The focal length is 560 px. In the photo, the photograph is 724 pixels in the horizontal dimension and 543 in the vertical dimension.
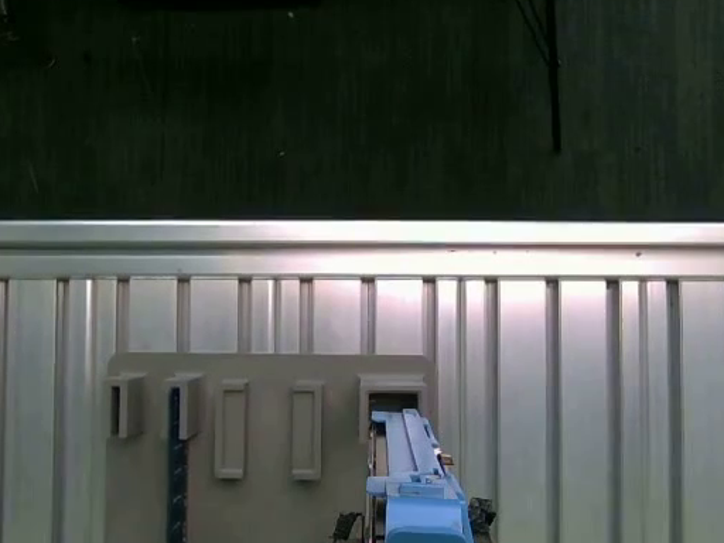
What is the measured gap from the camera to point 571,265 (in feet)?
1.18

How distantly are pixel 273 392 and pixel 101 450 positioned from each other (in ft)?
0.39

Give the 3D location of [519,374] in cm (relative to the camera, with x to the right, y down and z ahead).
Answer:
(10.1, 6.6, 35.4)

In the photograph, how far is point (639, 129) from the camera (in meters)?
1.19

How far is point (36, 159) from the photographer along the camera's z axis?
3.991 feet

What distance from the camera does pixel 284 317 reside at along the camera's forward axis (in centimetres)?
35.8

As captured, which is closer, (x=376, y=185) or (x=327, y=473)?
(x=327, y=473)

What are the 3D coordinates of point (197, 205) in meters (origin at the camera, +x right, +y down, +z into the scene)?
(-0.347, -0.137, 1.199)

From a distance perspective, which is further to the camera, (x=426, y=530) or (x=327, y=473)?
(x=327, y=473)

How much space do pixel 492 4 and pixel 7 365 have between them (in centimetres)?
117.5

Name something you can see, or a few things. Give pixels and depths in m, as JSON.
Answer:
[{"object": "disk", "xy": [406, 451], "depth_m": 0.194}, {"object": "grey fixture plate", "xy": [266, 523], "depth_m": 0.337}]

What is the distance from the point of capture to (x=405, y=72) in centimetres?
120.7

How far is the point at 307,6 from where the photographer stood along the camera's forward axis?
1.23m

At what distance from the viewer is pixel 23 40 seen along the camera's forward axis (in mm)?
1153

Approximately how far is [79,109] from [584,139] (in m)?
1.08

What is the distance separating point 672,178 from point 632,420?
100.3 cm

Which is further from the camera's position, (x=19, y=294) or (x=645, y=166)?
(x=645, y=166)

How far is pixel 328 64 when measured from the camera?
1.21 m
